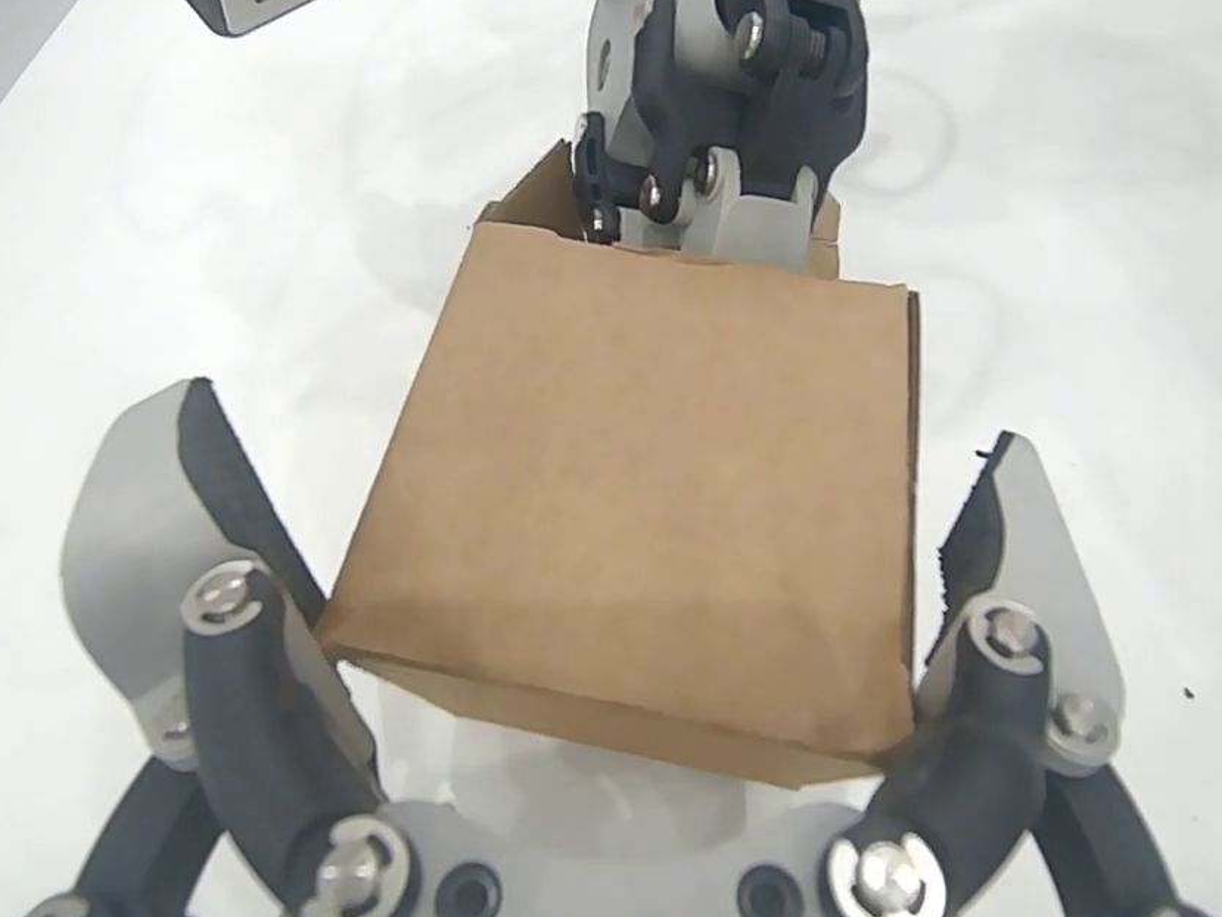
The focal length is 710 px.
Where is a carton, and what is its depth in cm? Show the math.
Position in the image: (643, 479)
Opposite edges: (379, 474), (914, 500)
Apparent size = √((914 - 379)² + (500 - 474)²) = 536 px
Real size ≈ 7.9 cm
Depth = focal length · real size / apparent size = 710 · 7.9 / 536 = 10.5 cm
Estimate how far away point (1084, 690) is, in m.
0.084
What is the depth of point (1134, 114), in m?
0.275
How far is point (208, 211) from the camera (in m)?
0.242
